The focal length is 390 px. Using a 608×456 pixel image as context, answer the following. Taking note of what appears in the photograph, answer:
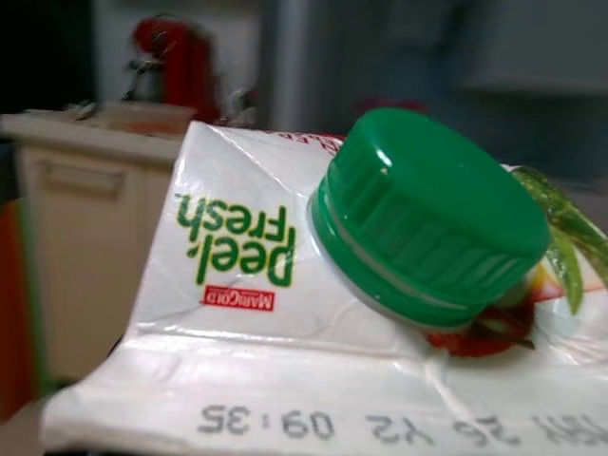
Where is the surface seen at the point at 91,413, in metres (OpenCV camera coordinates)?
(-0.024, 0.022, 0.043)

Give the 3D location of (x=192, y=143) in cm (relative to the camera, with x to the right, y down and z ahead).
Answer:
(-2.6, -1.8, 8.9)

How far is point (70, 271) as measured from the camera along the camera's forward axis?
3.046 feet

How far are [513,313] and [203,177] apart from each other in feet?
0.22

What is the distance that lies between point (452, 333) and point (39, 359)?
4.164 ft

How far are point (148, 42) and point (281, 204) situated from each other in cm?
119.6

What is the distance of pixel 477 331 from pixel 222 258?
0.05 metres

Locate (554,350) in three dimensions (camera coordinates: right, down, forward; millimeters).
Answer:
(46, 23, 68)

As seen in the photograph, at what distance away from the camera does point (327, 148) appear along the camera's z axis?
0.328ft

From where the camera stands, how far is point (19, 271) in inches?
36.83

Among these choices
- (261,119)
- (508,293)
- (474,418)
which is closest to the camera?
(474,418)

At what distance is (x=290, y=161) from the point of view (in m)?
0.09

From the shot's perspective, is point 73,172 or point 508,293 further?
point 73,172

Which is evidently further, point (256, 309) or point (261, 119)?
point (261, 119)

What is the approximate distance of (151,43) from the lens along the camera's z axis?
106.6 cm

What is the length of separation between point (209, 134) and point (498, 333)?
0.08m

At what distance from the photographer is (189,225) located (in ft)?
0.23

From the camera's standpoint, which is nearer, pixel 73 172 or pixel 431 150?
pixel 431 150

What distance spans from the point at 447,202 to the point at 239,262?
0.116 feet

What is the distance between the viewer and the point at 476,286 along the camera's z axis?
0.06 meters

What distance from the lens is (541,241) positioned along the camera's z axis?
62 millimetres

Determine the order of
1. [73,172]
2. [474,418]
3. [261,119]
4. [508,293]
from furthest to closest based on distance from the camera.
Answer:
[73,172]
[261,119]
[508,293]
[474,418]

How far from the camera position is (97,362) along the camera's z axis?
996 millimetres
